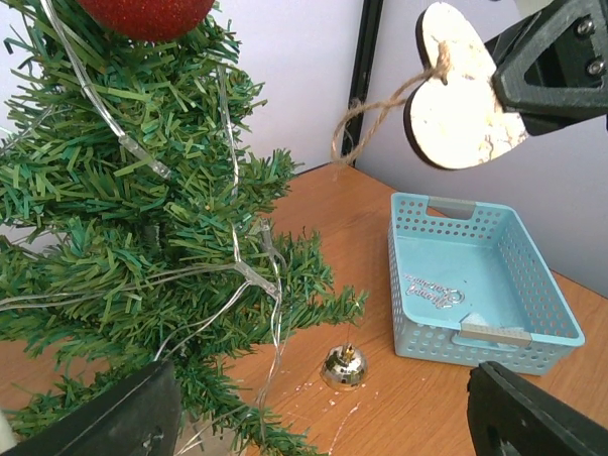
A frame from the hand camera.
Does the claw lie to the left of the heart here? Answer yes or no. Yes
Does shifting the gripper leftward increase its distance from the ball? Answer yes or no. No
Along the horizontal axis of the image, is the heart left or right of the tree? Right
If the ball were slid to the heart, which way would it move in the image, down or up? Down
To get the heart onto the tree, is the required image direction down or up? Down
